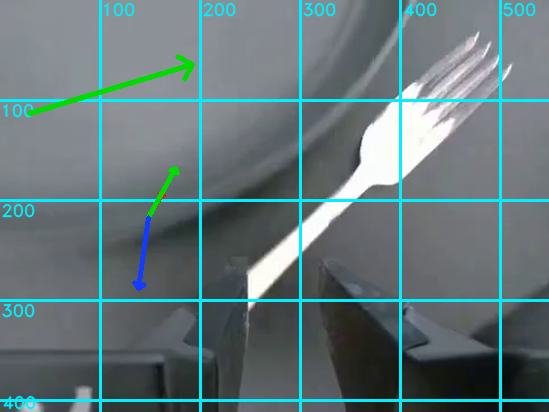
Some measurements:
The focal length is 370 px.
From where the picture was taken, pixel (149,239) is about 0.139 m away.
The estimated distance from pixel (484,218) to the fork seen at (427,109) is 0.050 m.
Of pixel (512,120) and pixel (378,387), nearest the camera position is pixel (378,387).
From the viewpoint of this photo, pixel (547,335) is 0.147 m away.
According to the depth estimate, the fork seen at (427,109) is 0.152 m from the camera.
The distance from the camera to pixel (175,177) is 0.139 m.
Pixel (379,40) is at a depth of 0.146 m.
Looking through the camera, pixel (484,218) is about 0.154 m away.
